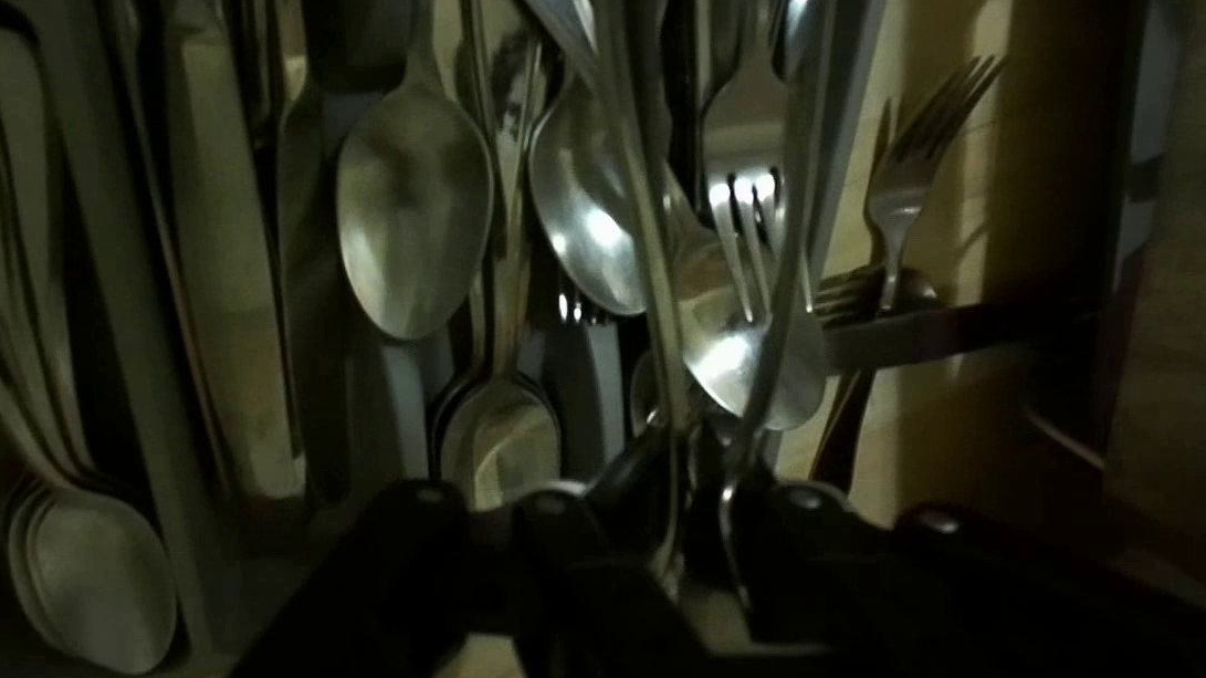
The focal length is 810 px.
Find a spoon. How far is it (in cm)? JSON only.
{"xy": [412, 171], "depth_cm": 20.6}
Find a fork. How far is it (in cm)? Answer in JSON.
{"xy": [908, 168], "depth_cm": 28.3}
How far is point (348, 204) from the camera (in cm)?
20.5
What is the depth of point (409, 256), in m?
0.212
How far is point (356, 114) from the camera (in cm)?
20.4
